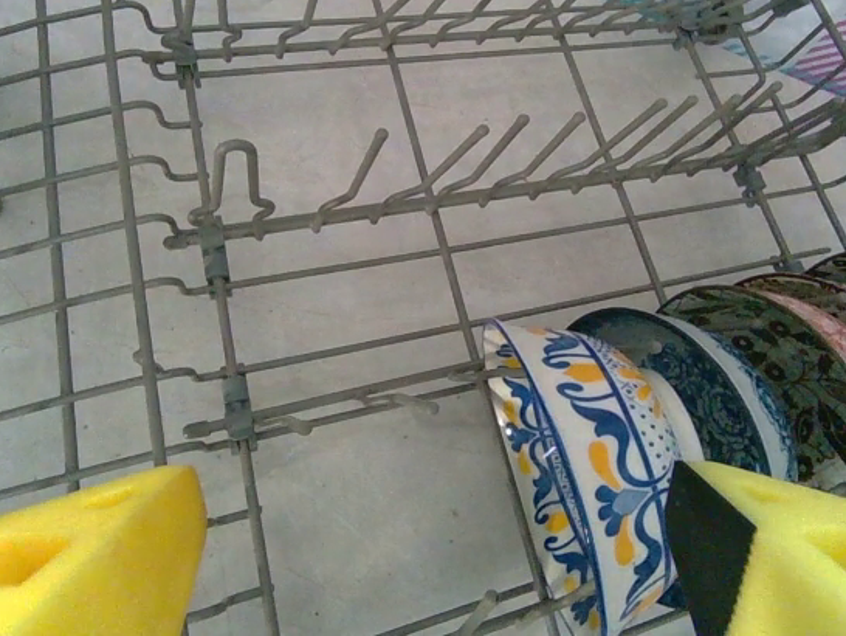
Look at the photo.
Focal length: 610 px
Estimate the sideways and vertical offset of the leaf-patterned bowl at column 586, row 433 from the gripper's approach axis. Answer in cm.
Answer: In the gripper's frame, pointing the fingers straight at the leaf-patterned bowl at column 586, row 433 calls for a shift of 4.6 cm right and 5.2 cm down.
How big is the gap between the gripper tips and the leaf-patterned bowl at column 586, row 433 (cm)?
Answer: Straight-line range from the fingertips to the leaf-patterned bowl at column 586, row 433: 10.0 cm.
